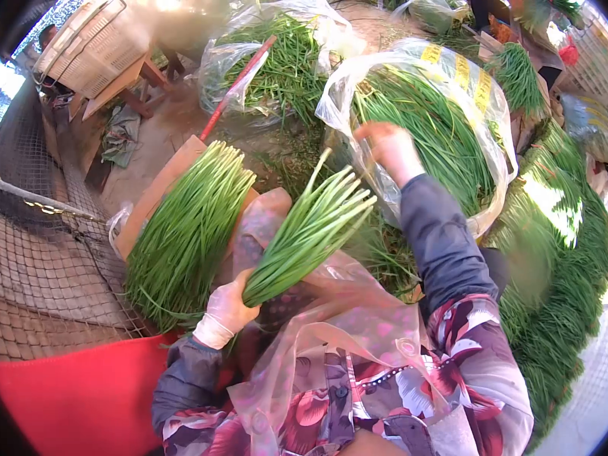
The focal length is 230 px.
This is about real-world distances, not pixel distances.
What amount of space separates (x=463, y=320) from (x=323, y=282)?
0.833ft

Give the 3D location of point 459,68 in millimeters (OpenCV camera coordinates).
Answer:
(586, -615, 583)

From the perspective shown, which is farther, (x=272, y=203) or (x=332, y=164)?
(x=332, y=164)

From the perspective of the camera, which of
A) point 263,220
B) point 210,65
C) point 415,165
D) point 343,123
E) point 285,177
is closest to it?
point 415,165

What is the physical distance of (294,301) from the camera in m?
0.42

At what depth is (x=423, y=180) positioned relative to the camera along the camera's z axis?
0.30 meters

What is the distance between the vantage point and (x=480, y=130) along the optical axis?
1.640 feet

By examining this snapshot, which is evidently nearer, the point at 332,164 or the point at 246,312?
the point at 246,312

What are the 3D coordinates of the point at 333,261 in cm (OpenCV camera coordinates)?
(6.6, 7.5, 52.0)

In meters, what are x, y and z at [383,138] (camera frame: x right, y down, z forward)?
(0.123, -0.140, 0.331)

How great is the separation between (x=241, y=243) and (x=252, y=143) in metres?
0.61

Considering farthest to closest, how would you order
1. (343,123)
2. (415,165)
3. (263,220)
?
(343,123) > (263,220) > (415,165)

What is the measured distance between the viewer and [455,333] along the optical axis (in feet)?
0.69

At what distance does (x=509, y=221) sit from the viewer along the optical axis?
1.997ft

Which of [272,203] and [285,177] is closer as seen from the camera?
[272,203]

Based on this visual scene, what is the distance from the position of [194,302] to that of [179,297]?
0.140 ft

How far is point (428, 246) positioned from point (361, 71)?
1.617ft

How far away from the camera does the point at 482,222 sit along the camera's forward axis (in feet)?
1.60

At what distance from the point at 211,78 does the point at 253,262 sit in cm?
58.9

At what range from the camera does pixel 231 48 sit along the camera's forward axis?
55.0cm

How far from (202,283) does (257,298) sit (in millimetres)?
267

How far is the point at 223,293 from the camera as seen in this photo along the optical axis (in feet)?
1.10

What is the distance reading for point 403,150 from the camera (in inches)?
12.51
